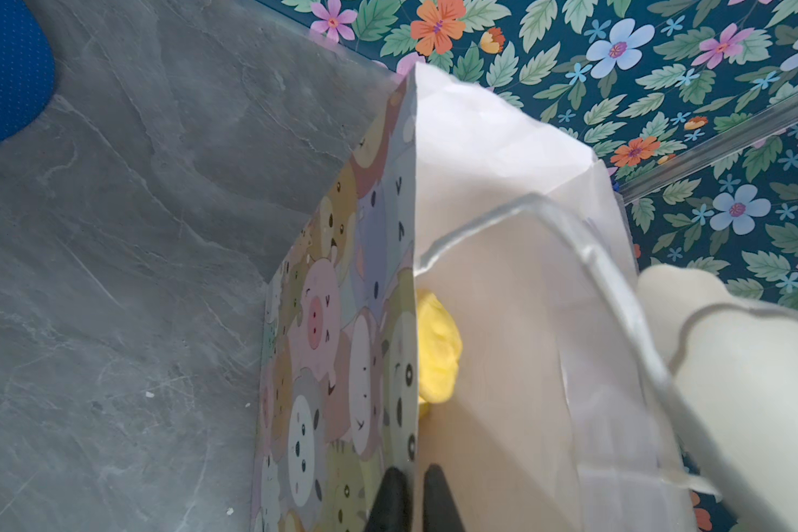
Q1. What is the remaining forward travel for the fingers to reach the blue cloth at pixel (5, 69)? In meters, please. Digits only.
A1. 0.246

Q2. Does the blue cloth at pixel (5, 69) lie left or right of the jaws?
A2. left

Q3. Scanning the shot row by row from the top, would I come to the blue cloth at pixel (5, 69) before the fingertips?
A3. yes

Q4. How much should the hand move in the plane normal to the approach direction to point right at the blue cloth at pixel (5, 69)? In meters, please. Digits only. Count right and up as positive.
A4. [-0.300, 0.099]

